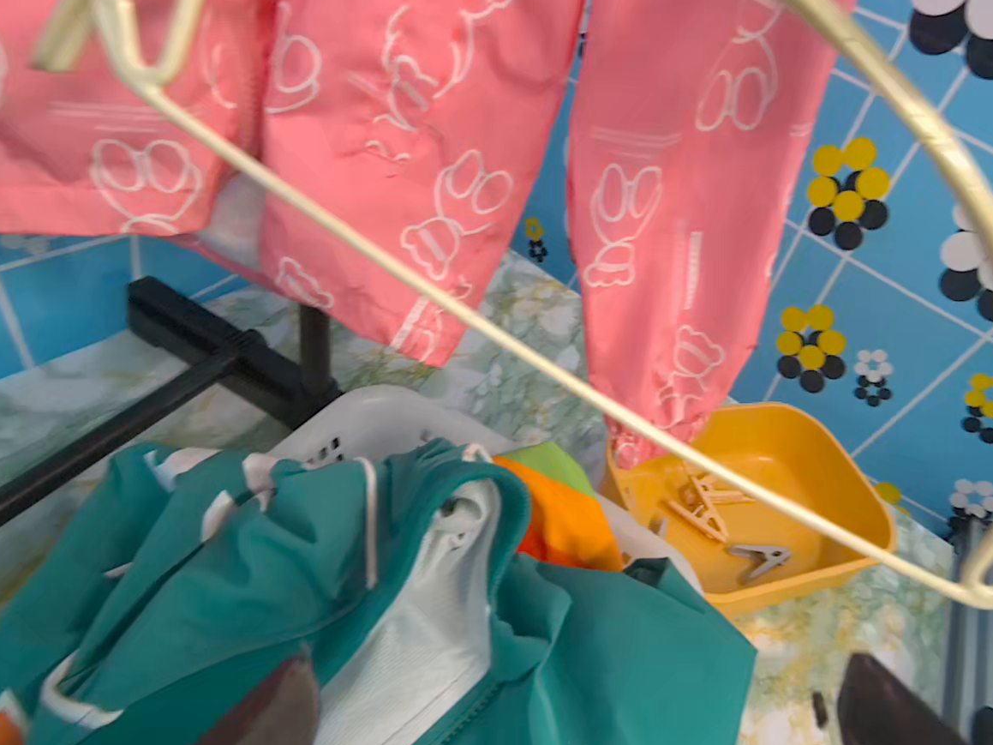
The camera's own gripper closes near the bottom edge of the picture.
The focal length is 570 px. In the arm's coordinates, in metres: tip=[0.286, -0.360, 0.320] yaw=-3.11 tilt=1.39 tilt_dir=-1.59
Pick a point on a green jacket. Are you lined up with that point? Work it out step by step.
Green jacket: at (250, 573)
Going straight down, the gripper lands: below the image
Error right in the image ≈ -0.095 m
Error up in the image ≈ 0.090 m
Image right, in the arm's axes = (cos(yaw), sin(yaw)) = (cos(-3.11), sin(-3.11)) = (-1.000, -0.032)
Image up, in the arm's axes = (-sin(yaw), cos(yaw)) = (0.032, -1.000)
Move = error right × image right + error up × image up = -0.095 × (-1.000, -0.032) + 0.090 × (0.032, -1.000) = (0.098, -0.087) m
Goal = tip + move = (0.286, -0.360) + (0.098, -0.087) = (0.384, -0.447) m
Distance to move = √(0.098² + (-0.087)²) = 0.131 m
Lined up (within 0.02 m)? 0.131 ≥ 0.02, so no
